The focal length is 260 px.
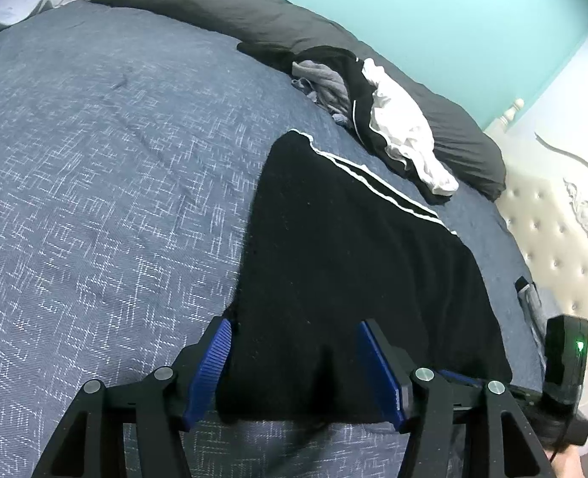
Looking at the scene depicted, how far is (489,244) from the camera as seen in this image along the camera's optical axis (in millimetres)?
676

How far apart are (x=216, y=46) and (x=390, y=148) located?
45.5 centimetres

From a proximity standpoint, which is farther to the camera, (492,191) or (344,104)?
(492,191)

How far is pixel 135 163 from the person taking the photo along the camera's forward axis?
0.610 ft

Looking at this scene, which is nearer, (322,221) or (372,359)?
(372,359)

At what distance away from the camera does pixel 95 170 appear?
0.526 ft

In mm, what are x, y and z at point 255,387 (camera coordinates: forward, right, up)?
(130, -22, -84)

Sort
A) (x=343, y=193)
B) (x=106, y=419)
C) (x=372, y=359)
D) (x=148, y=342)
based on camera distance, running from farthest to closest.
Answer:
(x=343, y=193) > (x=148, y=342) > (x=372, y=359) > (x=106, y=419)

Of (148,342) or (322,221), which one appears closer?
(148,342)

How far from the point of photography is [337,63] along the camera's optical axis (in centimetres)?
48.0

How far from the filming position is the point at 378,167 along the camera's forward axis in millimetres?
472

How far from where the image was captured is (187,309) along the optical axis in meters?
0.153

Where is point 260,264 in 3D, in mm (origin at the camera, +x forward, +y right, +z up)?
(181, -23, -17)

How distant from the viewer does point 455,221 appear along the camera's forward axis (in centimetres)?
58.3

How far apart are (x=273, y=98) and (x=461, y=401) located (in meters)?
0.466

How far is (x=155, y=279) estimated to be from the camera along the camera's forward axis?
0.150 m

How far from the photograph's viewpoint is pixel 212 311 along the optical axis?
16.2 cm

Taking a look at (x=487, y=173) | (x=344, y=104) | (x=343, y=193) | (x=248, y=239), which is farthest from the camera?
(x=487, y=173)

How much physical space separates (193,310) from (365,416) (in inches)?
5.38

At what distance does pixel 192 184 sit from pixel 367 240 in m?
0.171

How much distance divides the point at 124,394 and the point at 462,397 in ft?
0.358

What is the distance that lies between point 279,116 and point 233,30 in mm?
446

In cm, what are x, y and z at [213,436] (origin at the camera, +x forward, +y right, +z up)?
(11.5, -4.7, -11.4)
